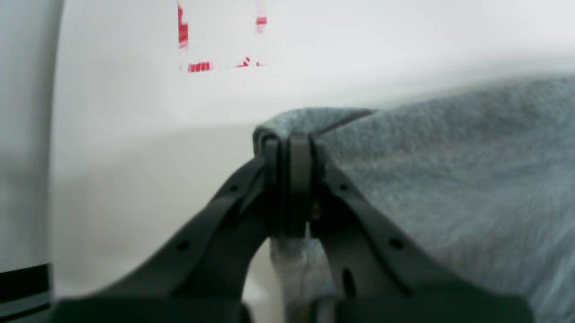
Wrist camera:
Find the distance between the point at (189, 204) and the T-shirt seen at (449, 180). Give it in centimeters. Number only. 20
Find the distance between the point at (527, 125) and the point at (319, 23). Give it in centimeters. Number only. 17
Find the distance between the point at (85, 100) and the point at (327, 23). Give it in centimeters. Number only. 24
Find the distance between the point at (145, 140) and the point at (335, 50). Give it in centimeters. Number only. 19
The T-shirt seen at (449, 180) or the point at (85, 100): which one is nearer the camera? T-shirt seen at (449, 180)
